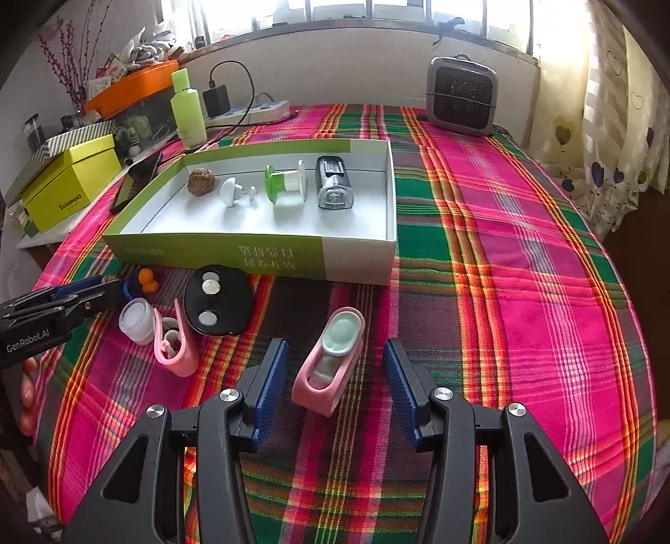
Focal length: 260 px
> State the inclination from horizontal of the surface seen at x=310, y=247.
89°
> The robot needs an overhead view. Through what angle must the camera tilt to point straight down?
41°
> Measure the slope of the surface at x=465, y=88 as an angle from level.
85°
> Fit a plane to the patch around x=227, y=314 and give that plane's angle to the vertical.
54°
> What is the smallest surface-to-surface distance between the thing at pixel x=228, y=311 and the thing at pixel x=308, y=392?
4.7 centimetres
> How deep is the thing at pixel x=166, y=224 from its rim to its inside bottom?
3.6 centimetres
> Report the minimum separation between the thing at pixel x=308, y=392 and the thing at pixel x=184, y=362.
5.9 centimetres
